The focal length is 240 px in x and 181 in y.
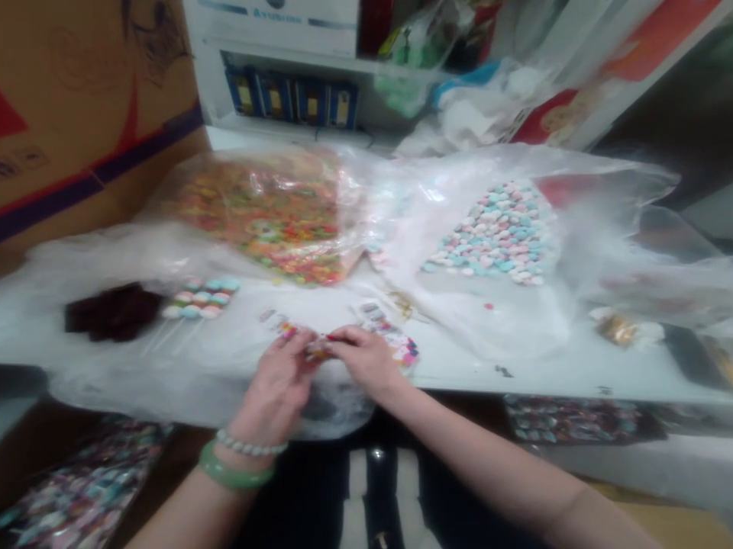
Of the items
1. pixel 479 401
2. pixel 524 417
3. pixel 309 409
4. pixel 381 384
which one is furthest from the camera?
pixel 479 401

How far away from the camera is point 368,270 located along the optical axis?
21.54 inches

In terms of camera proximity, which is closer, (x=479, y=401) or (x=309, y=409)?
(x=309, y=409)

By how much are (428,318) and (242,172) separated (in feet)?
2.07

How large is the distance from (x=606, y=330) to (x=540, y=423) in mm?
338

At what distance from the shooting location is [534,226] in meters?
0.65

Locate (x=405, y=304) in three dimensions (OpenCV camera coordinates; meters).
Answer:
(0.080, 0.082, 0.504)

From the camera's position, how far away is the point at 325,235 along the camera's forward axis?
1.966 ft

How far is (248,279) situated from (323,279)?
0.15 metres

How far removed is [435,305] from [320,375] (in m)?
0.29

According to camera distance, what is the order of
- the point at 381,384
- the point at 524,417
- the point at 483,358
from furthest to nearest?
the point at 524,417 → the point at 483,358 → the point at 381,384

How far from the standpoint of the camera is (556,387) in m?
0.45

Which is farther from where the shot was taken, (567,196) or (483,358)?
(567,196)

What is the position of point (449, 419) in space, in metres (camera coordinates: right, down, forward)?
(0.090, 0.209, 0.264)

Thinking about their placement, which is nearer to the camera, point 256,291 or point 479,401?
point 256,291

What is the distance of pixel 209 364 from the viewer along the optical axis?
1.050 ft

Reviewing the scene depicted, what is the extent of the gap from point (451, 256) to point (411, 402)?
1.542 ft

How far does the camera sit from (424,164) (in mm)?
660

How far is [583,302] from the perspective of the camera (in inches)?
22.65

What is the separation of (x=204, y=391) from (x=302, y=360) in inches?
4.83

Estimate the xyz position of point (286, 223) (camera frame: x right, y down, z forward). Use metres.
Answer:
(-0.204, -0.173, 0.612)

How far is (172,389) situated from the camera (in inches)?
11.23

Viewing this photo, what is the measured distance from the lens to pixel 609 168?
399mm
